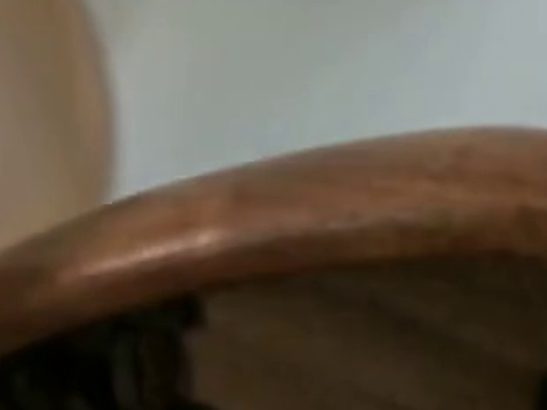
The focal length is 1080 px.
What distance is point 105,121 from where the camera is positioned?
1.102 ft

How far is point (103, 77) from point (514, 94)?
0.14 metres

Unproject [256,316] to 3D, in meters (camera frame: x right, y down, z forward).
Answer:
(-0.002, 0.013, 0.122)

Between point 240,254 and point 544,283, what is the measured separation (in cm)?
3.4

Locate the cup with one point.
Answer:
[396,261]

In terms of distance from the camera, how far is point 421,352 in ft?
0.40

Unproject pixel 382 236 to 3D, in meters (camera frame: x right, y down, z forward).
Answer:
(0.010, 0.003, 0.098)

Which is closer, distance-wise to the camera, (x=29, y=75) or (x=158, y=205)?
(x=158, y=205)

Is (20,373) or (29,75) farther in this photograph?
(29,75)

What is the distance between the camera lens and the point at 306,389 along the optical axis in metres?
0.13

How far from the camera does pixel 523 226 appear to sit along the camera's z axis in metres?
0.10

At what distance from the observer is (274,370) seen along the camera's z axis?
0.12 metres

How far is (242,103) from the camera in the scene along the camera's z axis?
1.131ft

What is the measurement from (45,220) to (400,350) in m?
0.23

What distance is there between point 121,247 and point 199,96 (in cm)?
24.3

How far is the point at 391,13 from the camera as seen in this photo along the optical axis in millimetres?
353

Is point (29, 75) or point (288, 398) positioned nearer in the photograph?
point (288, 398)

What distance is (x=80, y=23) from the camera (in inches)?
13.06
